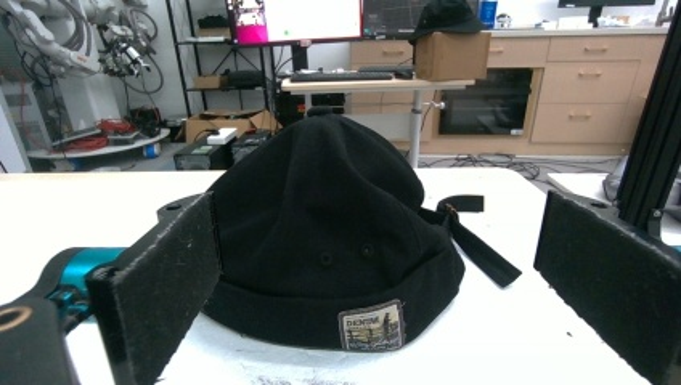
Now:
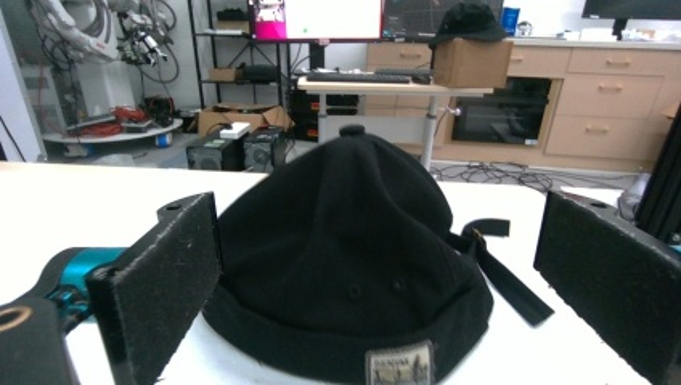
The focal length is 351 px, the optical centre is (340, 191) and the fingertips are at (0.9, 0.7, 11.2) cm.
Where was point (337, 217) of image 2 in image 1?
[306, 190]
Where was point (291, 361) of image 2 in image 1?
[270, 329]
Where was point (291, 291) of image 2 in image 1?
[265, 262]
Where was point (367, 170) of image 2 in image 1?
[332, 145]
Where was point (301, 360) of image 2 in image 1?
[278, 326]
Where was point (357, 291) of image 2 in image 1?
[328, 258]
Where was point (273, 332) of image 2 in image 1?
[251, 302]
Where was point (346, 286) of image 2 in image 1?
[317, 254]
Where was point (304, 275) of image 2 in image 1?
[276, 246]
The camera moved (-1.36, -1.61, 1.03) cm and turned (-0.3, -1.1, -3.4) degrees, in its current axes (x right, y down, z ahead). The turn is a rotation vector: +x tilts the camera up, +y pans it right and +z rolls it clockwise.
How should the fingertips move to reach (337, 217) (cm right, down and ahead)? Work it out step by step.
In image 1: (306, 190)
Lens distortion: small
Corrected for the turn = (306, 190) rotated by (0.3, 1.1, 3.4) degrees = (313, 186)
Disparity in y = 186 - 217 = -31 px
Pixels from centre = 186 - 191 = -5 px
Depth = (focal length * move down - pixels from centre * move ahead) / disparity = (351 * (-1.61) - (-5) * 1.03) / (-31) = (-565.11 - (-5.15)) / (-31) = -559.96 / (-31) = 18.1 cm
Right of the camera = (x - centre x) * depth / focal length = (337 - 340) * 18.1 / 351 = -0.2 cm
Down from the camera = (y - centre y) * depth / focal length = (217 - 191) * 18.1 / 351 = 1.3 cm
Offset = (right, down, depth) - fingertips = (-0.2, 1.3, 18.1) - (0.9, 0.7, 11.2) = (-1.1, 0.6, 6.9) cm
Would closing now pinch that exact spot? no
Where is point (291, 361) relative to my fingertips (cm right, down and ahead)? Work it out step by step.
In image 1: (270, 329)
Lens distortion: small
Corrected for the turn = (270, 329) rotated by (0.3, 1.1, 3.4) degrees = (269, 322)
Disparity in y = 322 - 361 = -39 px
Pixels from centre = 322 - 191 = 131 px
Depth = (focal length * move down - pixels from centre * move ahead) / disparity = (351 * (-1.61) - 131 * 1.03) / (-39) = (-565.11 - 134.93) / (-39) = -700.04 / (-39) = 17.9 cm
Right of the camera = (x - centre x) * depth / focal length = (291 - 340) * 17.9 / 351 = -2.5 cm
Down from the camera = (y - centre y) * depth / focal length = (361 - 191) * 17.9 / 351 = 8.7 cm
Offset = (right, down, depth) - fingertips = (-2.5, 8.7, 17.9) - (0.9, 0.7, 11.2) = (-3.4, 8.0, 6.7) cm
Would closing now pinch that exact spot? no
